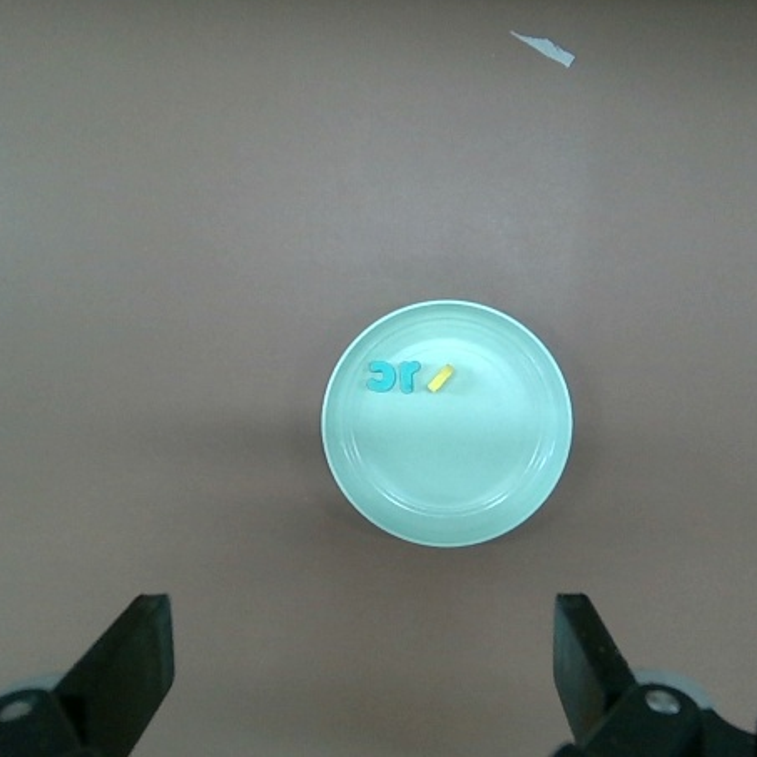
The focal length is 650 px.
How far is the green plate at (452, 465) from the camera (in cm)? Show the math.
Real span ~ 19.8 cm
Edge pixels: (321, 423), (572, 423)
Span in pixels = 572 - 321 = 251 px
Distance = focal length * real span / span in pixels = 650 * 19.8 / 251 = 51.3 cm
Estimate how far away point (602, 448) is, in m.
0.535
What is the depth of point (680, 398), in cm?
53.0
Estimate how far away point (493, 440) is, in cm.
53.0
